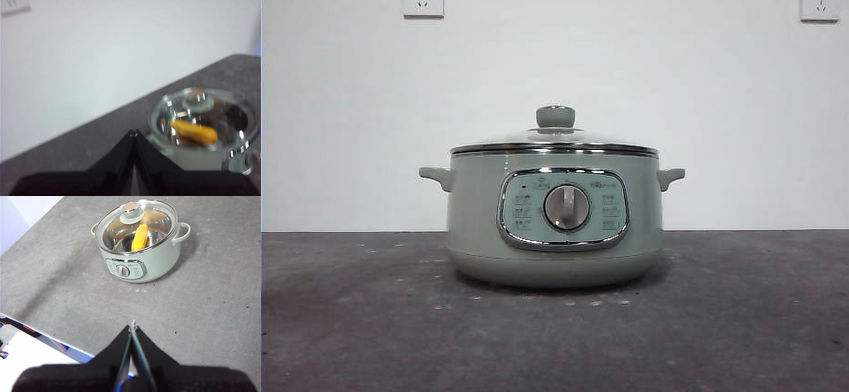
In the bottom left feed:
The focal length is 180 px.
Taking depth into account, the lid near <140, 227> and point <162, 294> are 204 mm apart.
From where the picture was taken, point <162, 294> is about 530 mm away.
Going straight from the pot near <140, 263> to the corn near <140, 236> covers 87 mm.
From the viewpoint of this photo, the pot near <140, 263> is 480 mm away.
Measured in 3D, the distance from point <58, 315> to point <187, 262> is 436 mm.
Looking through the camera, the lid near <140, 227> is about 527 mm away.
